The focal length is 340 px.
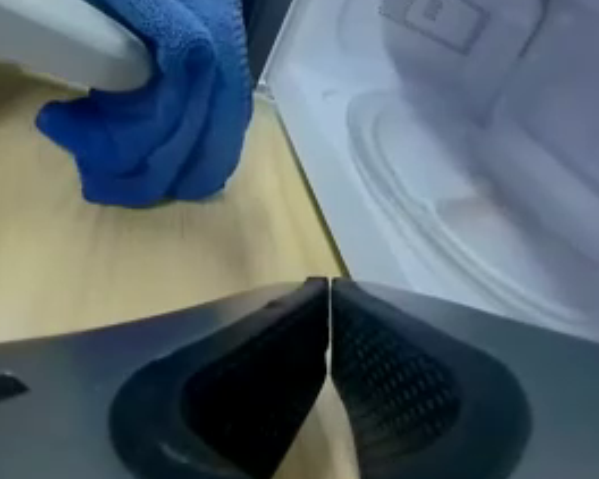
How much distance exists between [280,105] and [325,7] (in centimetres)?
8.6

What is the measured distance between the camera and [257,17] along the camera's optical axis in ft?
0.72

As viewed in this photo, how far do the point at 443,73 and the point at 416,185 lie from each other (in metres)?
0.22

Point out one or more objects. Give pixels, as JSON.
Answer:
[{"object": "glass turntable plate", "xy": [470, 209]}]

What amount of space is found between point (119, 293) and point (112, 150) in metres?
0.06

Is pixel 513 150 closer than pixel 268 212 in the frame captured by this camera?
No

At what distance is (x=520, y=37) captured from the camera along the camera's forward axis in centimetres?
27.8

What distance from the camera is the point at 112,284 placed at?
14.3 cm

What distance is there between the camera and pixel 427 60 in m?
0.30

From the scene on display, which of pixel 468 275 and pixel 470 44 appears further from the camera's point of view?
pixel 470 44

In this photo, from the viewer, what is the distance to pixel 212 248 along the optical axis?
0.576 ft

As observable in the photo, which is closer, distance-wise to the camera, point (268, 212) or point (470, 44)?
point (268, 212)

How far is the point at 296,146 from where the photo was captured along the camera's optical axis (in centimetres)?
23.2

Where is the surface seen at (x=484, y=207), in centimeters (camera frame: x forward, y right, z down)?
(20.0, 11.4, -1.4)

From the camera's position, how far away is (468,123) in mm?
322

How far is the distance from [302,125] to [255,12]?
9.9 centimetres

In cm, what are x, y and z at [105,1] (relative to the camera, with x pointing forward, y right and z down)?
(8.8, -6.9, -7.4)

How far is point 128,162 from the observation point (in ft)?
0.47
